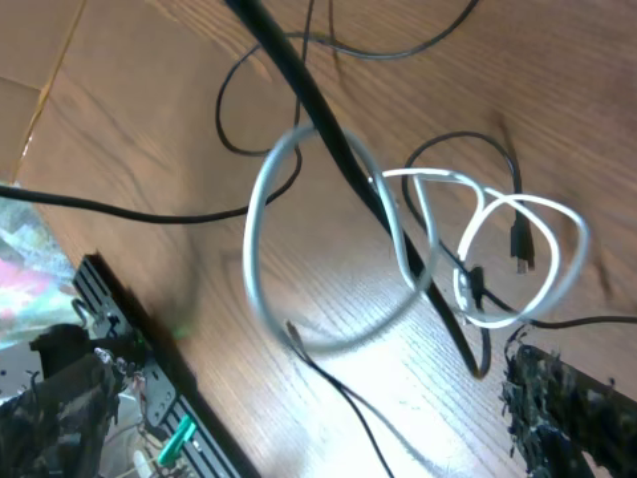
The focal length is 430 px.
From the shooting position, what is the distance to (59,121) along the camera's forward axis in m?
0.797

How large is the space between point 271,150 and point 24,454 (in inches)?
18.79

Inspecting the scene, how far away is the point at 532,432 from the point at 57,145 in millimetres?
917

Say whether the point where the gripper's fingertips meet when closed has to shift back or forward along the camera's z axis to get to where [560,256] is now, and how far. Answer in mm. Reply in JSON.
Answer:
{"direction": "forward", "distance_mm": 264}

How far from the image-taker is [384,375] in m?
0.430

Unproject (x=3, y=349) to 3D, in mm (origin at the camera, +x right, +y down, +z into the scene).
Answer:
(-341, 120, 447)

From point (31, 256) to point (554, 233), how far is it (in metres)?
1.110

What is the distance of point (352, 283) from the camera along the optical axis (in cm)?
45.5

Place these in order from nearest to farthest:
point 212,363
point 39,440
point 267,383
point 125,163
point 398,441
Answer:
point 39,440, point 398,441, point 267,383, point 212,363, point 125,163

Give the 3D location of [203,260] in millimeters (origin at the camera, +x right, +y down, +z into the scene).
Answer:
(-154, 29, 570)

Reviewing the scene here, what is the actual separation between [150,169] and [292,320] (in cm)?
33.5

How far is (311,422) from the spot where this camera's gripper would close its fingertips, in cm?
40.9

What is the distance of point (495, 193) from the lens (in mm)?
387

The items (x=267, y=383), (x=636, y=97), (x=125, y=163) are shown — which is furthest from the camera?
(x=125, y=163)

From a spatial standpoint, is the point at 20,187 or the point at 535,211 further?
the point at 20,187

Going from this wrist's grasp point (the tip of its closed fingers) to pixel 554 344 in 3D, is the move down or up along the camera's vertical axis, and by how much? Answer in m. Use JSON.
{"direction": "down", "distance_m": 0.051}

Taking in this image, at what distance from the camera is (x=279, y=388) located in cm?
49.3

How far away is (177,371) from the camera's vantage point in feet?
1.902

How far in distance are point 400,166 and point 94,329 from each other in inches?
20.28

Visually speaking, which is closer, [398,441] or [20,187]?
[398,441]

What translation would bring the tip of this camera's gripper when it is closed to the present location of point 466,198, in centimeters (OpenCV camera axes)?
(14.0, -7.2, 30.6)

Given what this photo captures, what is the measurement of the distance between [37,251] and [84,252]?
410 millimetres

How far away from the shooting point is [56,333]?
1.615 ft

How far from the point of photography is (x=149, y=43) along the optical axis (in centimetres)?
66.6

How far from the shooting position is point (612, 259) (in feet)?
1.120

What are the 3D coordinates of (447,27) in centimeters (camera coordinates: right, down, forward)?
(12.5, -20.6, 42.1)
